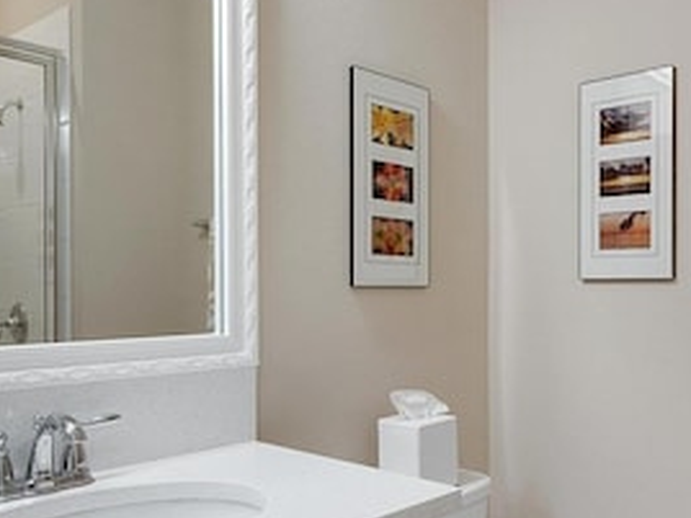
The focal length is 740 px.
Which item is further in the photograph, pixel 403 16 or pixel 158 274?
pixel 403 16

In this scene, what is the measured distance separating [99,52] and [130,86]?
0.07 metres

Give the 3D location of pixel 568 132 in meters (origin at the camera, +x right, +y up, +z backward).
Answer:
(0.59, 0.33, -1.88)

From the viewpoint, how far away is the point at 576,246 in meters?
1.85

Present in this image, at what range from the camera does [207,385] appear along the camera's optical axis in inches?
57.0

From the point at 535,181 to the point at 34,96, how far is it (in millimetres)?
1174

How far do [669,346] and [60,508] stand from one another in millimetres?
1271

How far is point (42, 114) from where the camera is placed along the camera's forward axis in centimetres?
136

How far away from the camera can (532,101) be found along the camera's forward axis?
196 centimetres

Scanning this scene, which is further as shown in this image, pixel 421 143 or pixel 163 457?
pixel 421 143

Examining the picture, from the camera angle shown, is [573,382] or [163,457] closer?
[163,457]

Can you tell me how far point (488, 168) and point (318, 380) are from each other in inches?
31.6

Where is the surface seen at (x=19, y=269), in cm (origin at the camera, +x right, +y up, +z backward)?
(-50, -2, -132)

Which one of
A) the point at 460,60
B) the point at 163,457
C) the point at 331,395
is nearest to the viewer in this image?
the point at 163,457

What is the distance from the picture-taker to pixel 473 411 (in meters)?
2.00

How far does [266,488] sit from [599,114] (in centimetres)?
121

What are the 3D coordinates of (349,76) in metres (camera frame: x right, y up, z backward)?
(0.02, 0.41, -1.71)

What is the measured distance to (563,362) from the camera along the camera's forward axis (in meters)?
1.87

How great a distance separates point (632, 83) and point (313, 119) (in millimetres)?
775

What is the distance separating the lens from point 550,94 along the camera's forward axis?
1.92m

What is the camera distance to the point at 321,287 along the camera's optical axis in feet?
5.41

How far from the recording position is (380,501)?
42.4 inches

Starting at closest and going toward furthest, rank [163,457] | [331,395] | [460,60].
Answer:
[163,457] < [331,395] < [460,60]
